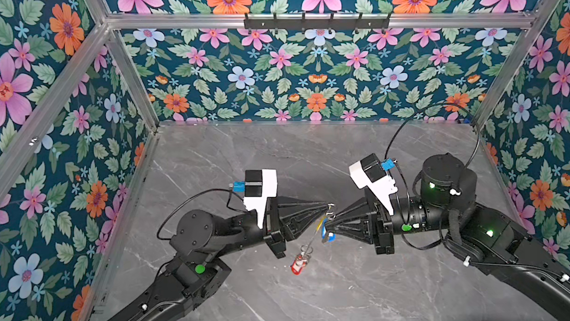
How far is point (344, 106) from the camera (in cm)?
122.4
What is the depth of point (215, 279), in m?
0.536
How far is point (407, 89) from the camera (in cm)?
116.8
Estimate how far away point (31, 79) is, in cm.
72.1
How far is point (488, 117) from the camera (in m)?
1.217
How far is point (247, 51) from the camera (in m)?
1.050
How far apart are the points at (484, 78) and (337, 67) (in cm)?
49.1
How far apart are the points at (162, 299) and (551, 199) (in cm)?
99.2
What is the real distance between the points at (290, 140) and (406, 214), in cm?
70.5
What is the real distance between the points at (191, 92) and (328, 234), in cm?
80.1
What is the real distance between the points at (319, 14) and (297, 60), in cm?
16.3
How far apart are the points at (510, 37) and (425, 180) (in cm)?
78.9
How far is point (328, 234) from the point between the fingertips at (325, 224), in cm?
2.2
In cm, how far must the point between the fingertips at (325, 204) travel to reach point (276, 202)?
7.8
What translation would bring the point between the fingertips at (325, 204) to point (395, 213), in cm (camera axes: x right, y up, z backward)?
10.7, -1.1, 2.1
